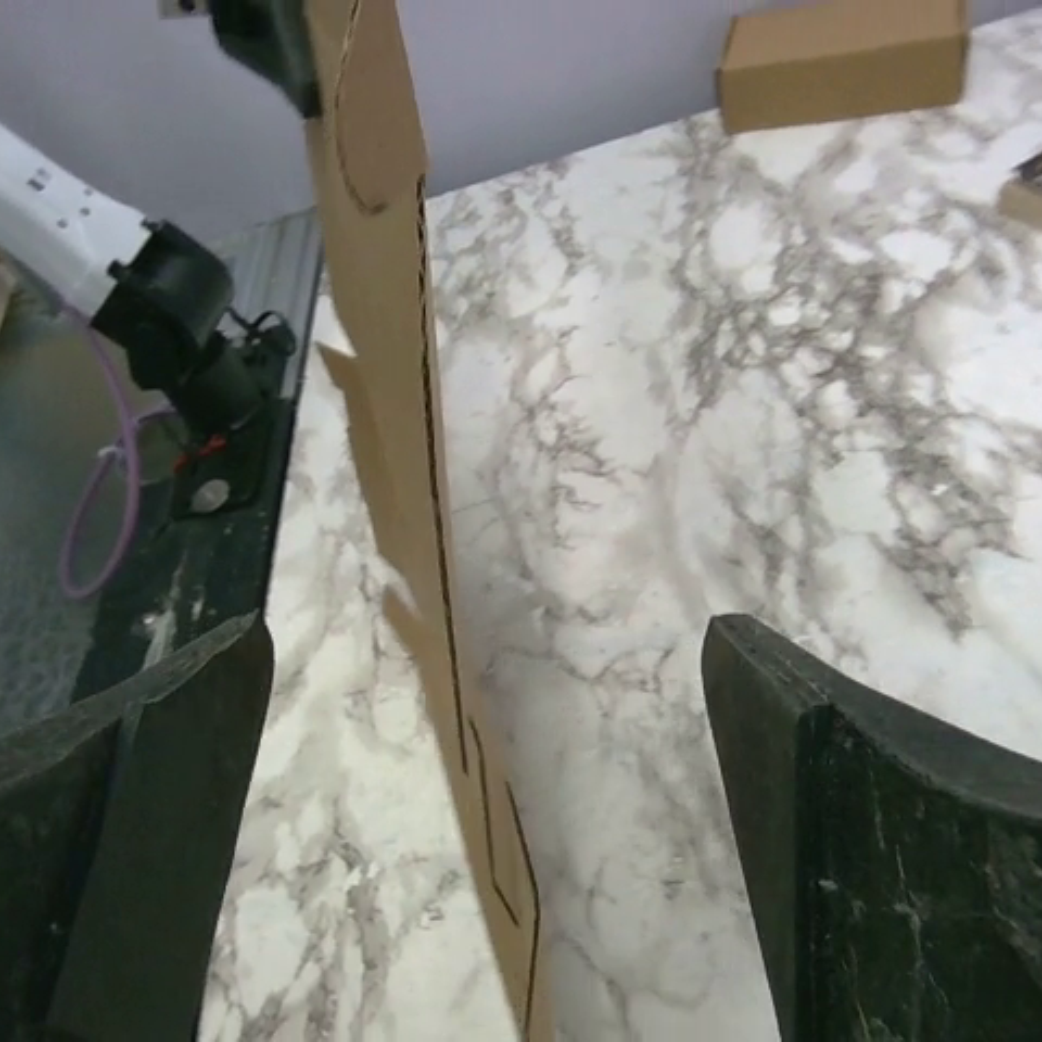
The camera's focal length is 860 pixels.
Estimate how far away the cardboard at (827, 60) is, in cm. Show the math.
True size ~ 18.0 cm
Edge pixels: (717, 75), (967, 43)
Apparent size = sqrt((967 - 717)**2 + (75 - 43)**2) = 252 px
Distance from the camera = focal length * true size / apparent size = 860 * 18.0 / 252 = 61.4 cm
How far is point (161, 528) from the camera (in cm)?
61.2
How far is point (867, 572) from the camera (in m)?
0.431
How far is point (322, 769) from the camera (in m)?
0.454
